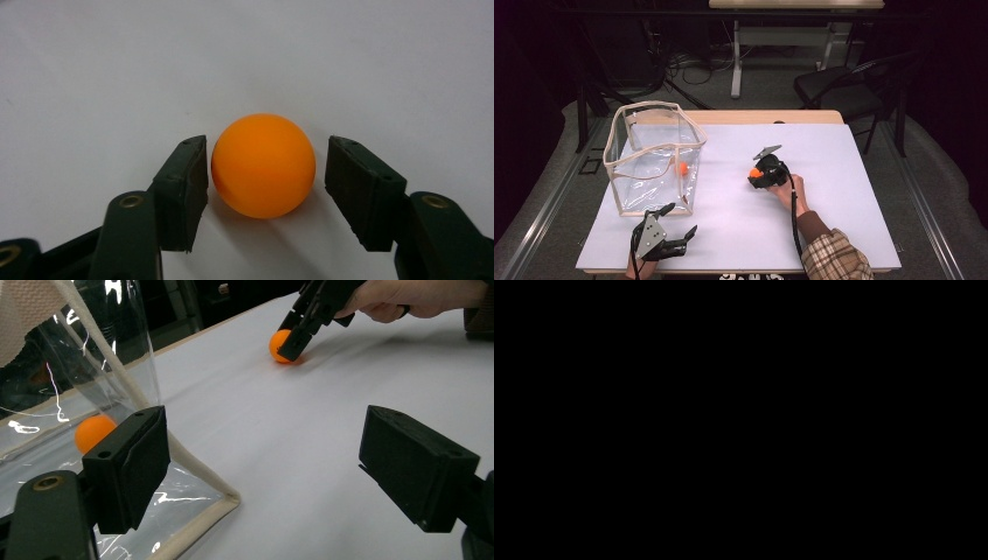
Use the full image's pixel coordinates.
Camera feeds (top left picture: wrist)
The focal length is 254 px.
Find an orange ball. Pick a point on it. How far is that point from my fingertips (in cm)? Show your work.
Where the fingertips would meet: pixel (266, 154), depth ≈ 11.2 cm
Orange ball: pixel (263, 164), depth ≈ 7.8 cm
Ahead = object depth - fingertip depth = 7.8 - 11.2 = -3.4 cm
Right of the fingertips ≈ -0.4 cm
Down from the fingertips ≈ 0.1 cm
Straight-line distance = √(ahead² + right² + down²) = √((-3.4)² + (-0.4)² + 0.1²) = 3.4 cm
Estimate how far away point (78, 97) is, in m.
0.13
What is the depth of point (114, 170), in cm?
11.6
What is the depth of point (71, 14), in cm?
15.2
